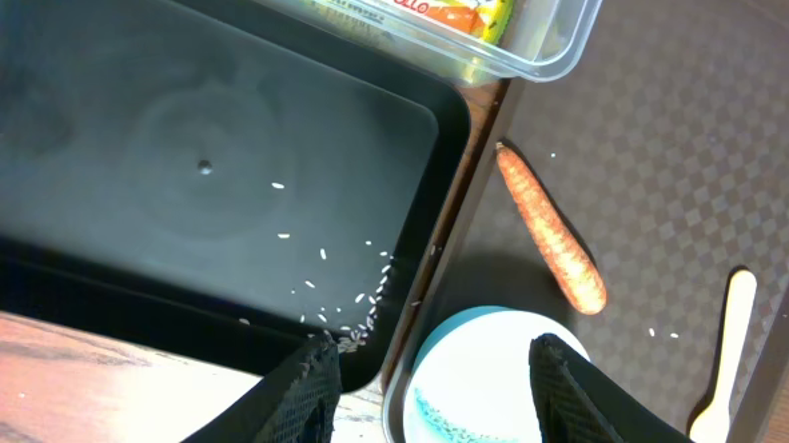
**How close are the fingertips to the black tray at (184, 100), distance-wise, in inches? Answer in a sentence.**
The fingertips are 9.0 inches from the black tray at (184, 100).

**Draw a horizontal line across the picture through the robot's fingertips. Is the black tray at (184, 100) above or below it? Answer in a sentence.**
In the picture, the black tray at (184, 100) is above the robot's fingertips.

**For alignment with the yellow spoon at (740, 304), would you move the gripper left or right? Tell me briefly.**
Right, as far as I can tell.

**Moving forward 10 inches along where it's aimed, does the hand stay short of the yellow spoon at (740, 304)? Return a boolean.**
false

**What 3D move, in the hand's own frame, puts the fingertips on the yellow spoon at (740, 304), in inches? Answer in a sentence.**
In gripper coordinates, the offset from the fingertips to the yellow spoon at (740, 304) is 9.4 inches to the right, 5.7 inches down and 7.6 inches forward.

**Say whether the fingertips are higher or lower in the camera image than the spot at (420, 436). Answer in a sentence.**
The fingertips are higher in the camera image.

